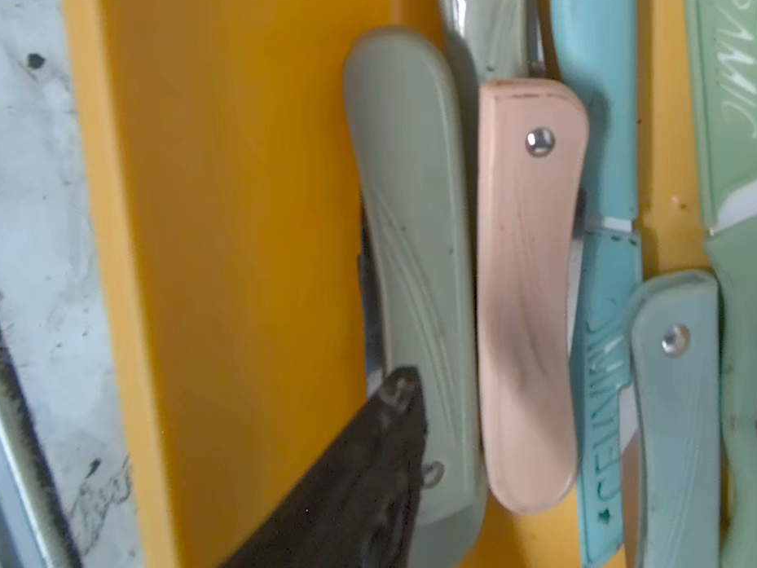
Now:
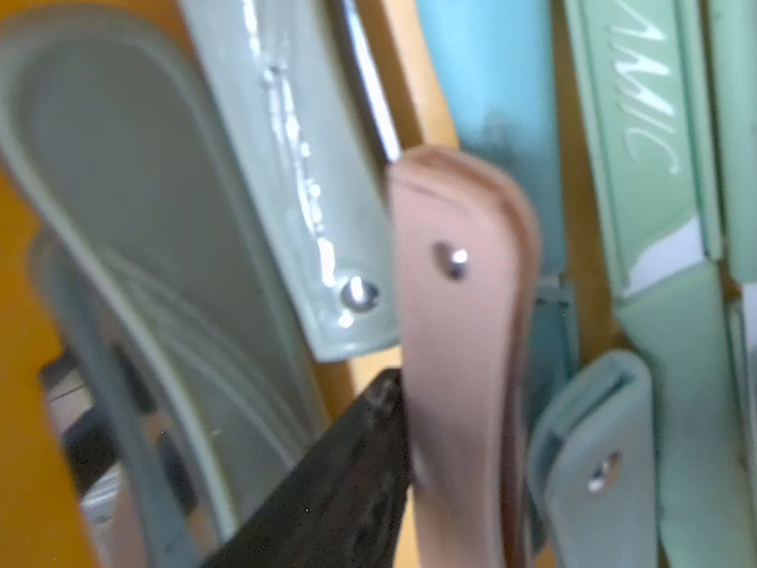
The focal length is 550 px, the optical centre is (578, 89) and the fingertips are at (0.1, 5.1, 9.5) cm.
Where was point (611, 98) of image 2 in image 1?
[713, 79]
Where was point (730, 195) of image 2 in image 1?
out of view
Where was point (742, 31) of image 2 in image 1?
out of view
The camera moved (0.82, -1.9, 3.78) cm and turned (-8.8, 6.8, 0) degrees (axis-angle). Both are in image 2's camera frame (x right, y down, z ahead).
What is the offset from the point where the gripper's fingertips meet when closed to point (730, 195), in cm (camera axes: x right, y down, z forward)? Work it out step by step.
In image 1: out of view, so can't triangulate
Estimated depth ≈ 8.5 cm
Right of the camera = (x - centre x) · depth / focal length = (730 - 578) · 8.5 / 550 = 2.3 cm
Down from the camera = (y - centre y) · depth / focal length = (195 - 89) · 8.5 / 550 = 1.6 cm
From the fingertips = (right, down, depth) - fingertips = (2.3, 1.6, 8.5) - (0.1, 5.1, 9.5) = (2.2, -3.5, -1.0) cm
Between the fingers? no
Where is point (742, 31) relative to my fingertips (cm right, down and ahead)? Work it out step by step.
In image 1: out of view, so can't triangulate
Estimated depth ≈ 7.8 cm
Right of the camera = (x - centre x) · depth / focal length = (742 - 578) · 7.8 / 550 = 2.3 cm
Down from the camera = (y - centre y) · depth / focal length = (31 - 89) · 7.8 / 550 = -0.8 cm
From the fingertips = (right, down, depth) - fingertips = (2.3, -0.8, 7.8) - (0.1, 5.1, 9.5) = (2.2, -5.9, -1.7) cm
Between the fingers? no
